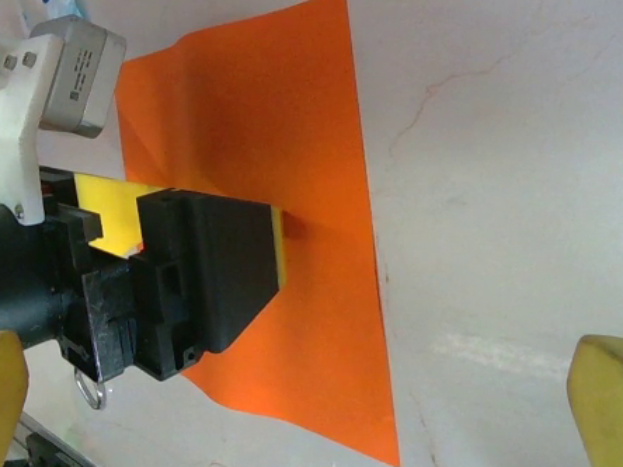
(1) Let me know the depth of the orange sheet seen at (242, 112).
Solution: 26.5 centimeters
(2) Is the orange sheet seen at (242, 112) to the gripper's left or to its right?
Solution: Left
